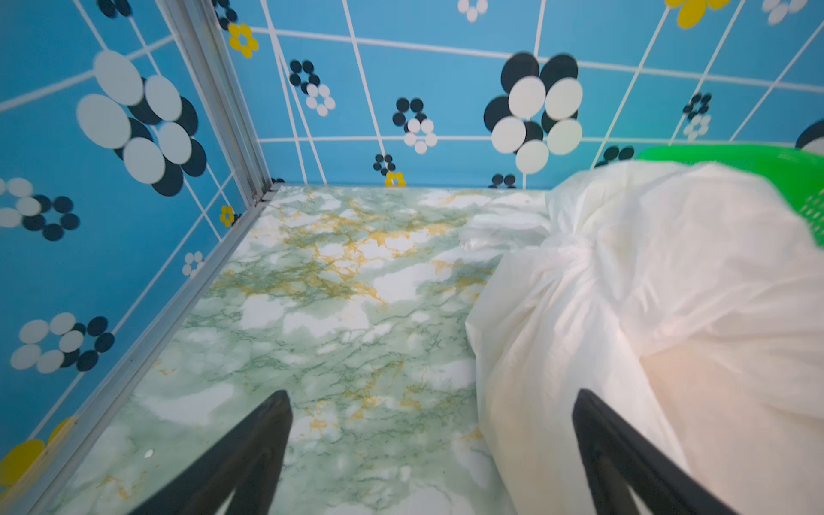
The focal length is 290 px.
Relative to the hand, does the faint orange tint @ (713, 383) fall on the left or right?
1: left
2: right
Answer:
2
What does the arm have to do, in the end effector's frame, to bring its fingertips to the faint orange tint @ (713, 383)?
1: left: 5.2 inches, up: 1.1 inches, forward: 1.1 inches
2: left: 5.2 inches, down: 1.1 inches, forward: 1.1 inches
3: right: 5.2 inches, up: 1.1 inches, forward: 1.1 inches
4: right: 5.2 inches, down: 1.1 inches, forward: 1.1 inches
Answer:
4
